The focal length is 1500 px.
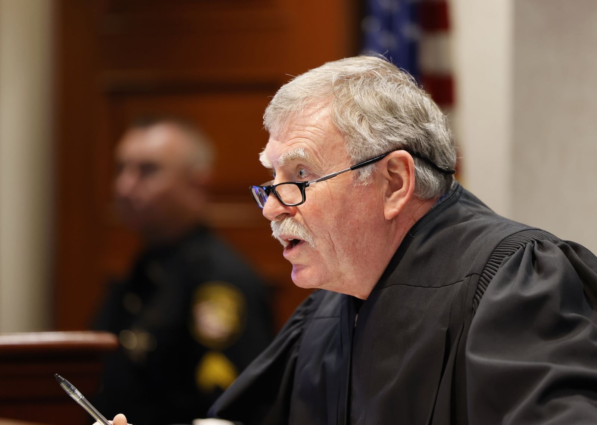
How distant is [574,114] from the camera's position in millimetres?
5215

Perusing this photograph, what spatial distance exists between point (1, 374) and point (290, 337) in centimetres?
95

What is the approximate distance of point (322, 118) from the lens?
119 inches

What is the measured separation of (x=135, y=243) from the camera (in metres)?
8.42

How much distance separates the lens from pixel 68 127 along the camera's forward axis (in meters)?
8.54

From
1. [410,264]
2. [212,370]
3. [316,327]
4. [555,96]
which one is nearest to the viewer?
[410,264]

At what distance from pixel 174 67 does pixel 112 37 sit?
1.45 feet

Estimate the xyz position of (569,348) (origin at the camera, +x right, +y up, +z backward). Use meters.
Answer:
(0.41, -0.21, -2.26)

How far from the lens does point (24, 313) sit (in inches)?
335

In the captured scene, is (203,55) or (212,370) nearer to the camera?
(212,370)

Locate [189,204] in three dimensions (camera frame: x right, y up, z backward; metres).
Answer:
(-0.53, 0.04, -7.34)

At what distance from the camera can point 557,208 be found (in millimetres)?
5273

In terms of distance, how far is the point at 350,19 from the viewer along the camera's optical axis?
7934 millimetres

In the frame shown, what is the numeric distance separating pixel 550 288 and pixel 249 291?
4439 mm

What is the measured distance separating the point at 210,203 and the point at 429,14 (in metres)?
2.05

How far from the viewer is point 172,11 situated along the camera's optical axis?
26.7 feet

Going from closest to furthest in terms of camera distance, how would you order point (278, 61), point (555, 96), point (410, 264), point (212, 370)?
point (410, 264) → point (555, 96) → point (212, 370) → point (278, 61)

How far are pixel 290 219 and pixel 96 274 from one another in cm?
553

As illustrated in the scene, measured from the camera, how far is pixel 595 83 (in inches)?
203

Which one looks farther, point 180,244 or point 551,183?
point 180,244

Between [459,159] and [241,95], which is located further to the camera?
[241,95]

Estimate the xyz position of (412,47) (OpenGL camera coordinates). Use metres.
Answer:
(0.49, 0.72, -6.48)

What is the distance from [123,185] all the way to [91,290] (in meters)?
1.37
